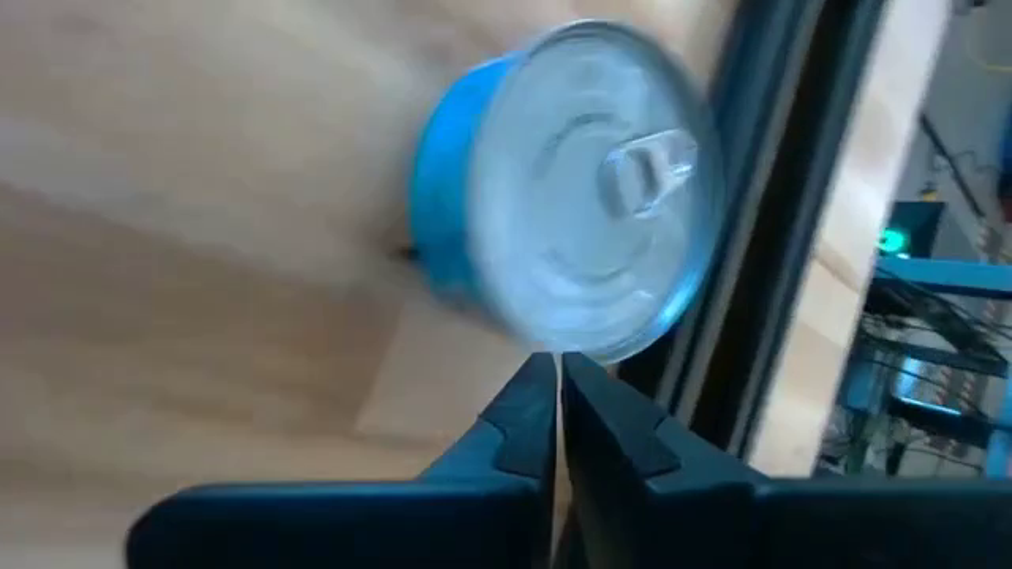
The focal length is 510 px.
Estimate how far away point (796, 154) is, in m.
0.224
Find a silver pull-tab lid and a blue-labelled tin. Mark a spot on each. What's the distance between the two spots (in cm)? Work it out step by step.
Silver pull-tab lid: at (649, 166), depth ≈ 14.7 cm
Blue-labelled tin: at (566, 184), depth ≈ 12.9 cm
Gap in the image plane ≈ 2.7 cm
Depth gap = 14.7 - 12.9 = 1.8 cm
Total distance = sqrt(gap in the image plane^2 + depth gap^2) = sqrt(2.7^2 + 1.8^2) = 3.2 cm
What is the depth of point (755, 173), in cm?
20.2
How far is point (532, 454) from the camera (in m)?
0.064
